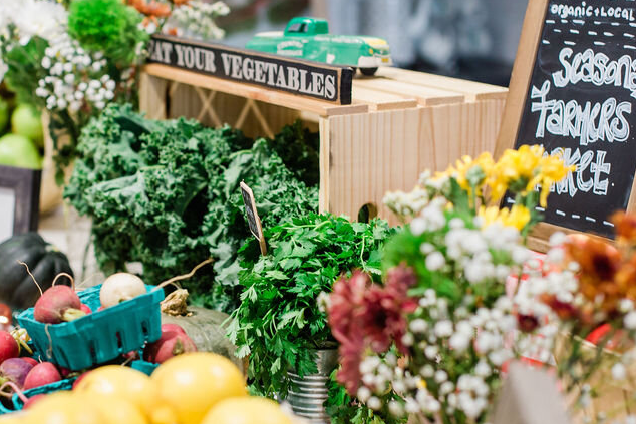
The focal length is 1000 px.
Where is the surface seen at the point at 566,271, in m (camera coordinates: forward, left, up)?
(0.78, -0.19, -0.05)

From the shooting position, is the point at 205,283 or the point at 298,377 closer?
the point at 298,377

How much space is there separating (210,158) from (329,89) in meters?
0.25

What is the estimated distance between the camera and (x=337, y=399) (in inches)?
45.0

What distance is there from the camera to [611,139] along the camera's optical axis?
1.23 m

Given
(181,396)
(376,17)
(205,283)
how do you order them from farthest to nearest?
(376,17) > (205,283) > (181,396)

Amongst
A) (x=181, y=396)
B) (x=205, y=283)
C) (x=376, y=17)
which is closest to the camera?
(x=181, y=396)

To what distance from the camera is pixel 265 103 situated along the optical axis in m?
1.69

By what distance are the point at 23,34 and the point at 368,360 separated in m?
1.18

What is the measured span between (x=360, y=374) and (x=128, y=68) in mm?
1028

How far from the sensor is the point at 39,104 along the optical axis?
5.92ft

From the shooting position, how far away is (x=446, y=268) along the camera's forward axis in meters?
0.78

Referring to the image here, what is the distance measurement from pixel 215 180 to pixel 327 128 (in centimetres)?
23

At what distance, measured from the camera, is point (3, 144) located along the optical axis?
2110 millimetres

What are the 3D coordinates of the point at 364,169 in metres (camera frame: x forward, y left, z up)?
(1.32, -0.06, 0.06)

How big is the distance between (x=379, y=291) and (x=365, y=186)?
542 millimetres

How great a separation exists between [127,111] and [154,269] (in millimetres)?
284

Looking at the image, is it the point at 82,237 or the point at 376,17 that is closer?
the point at 82,237

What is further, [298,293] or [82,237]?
[82,237]

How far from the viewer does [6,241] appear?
65.6 inches

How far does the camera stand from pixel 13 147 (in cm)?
211

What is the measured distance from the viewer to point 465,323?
29.8 inches

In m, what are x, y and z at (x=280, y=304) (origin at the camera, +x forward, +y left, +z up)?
(1.14, 0.04, -0.11)
